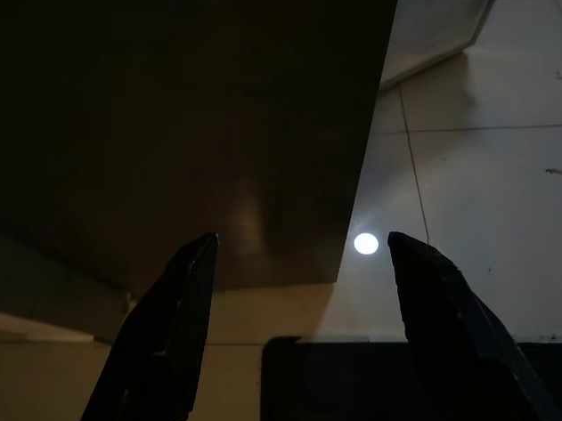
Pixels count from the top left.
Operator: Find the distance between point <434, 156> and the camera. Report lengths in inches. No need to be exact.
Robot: ~37 in
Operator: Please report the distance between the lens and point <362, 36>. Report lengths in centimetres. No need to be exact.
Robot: ~23 cm
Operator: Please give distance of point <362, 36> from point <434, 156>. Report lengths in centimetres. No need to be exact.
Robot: ~80 cm
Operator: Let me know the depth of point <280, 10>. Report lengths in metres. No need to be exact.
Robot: ~0.21 m
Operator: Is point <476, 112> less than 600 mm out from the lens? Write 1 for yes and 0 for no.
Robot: 0
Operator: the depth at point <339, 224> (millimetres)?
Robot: ~516 mm
